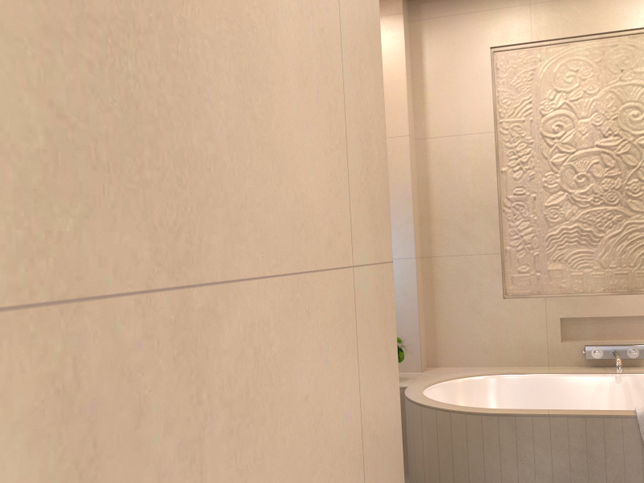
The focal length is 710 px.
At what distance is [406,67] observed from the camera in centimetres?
372

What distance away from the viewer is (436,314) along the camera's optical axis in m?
3.81

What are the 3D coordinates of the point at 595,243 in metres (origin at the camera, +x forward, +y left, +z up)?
(3.59, -1.40, -0.01)

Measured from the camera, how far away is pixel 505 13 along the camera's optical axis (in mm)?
3705

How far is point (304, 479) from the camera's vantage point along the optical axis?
59 centimetres

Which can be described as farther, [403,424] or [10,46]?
[403,424]

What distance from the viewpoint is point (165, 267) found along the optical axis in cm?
40

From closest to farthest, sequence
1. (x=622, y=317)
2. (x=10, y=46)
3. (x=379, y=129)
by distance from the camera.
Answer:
(x=10, y=46) → (x=379, y=129) → (x=622, y=317)

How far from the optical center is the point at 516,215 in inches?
146

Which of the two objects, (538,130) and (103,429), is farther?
(538,130)

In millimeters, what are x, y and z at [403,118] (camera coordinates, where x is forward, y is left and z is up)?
(3720, -424, 645)

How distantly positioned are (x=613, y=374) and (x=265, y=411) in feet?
10.7

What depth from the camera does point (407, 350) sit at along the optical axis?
350cm

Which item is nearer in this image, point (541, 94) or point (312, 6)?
point (312, 6)

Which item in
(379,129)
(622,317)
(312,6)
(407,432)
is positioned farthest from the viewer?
(622,317)

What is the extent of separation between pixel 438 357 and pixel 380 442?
3042 mm

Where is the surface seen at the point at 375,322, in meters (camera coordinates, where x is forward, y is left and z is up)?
(0.85, -0.06, -0.10)

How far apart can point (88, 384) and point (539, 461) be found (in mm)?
2599

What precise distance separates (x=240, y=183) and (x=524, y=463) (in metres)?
2.47

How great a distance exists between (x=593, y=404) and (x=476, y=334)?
2.22 feet

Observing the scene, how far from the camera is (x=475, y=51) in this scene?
375 centimetres

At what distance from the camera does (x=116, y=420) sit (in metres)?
0.35

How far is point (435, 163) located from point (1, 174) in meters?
3.63
